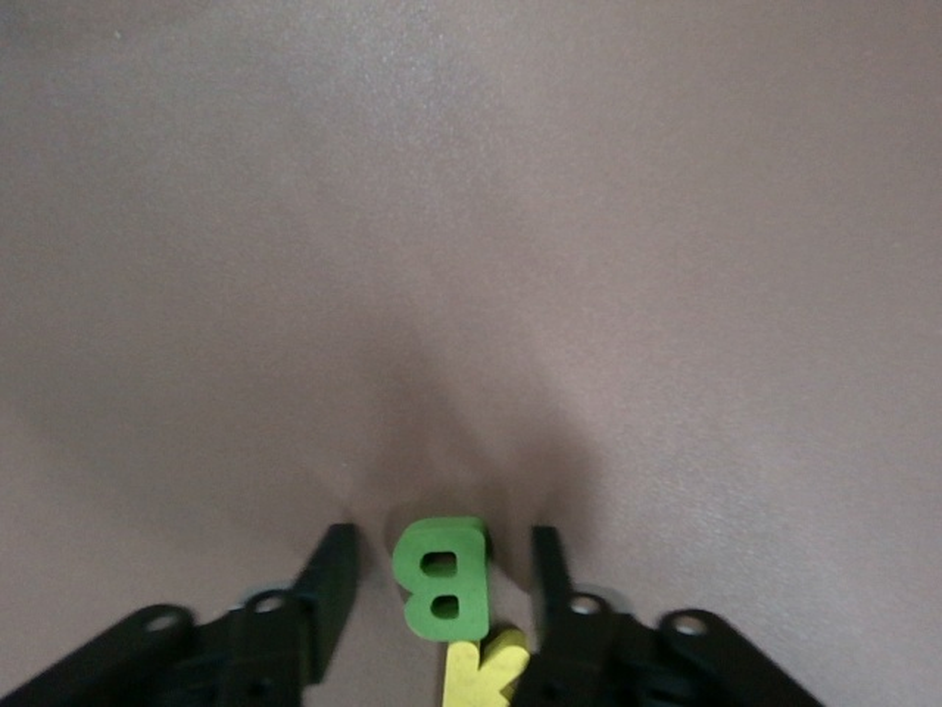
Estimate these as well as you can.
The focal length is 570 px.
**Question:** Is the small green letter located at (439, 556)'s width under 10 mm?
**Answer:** No.

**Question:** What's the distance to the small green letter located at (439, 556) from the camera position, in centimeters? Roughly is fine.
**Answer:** The depth is 15 cm.

